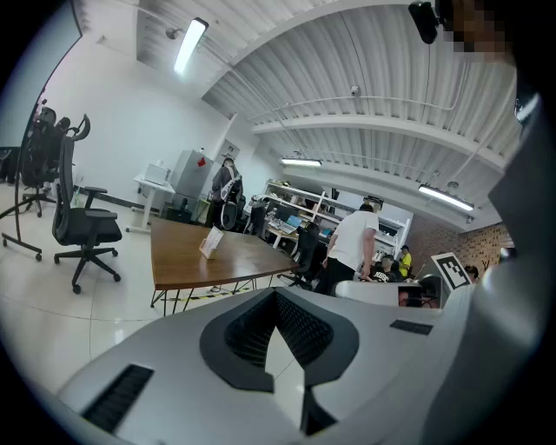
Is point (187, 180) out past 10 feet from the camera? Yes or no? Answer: no
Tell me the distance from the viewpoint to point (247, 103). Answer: The depth is 7.3 feet.
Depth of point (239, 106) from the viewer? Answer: 7.8 feet from the camera.
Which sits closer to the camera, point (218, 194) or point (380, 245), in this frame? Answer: Point (218, 194).
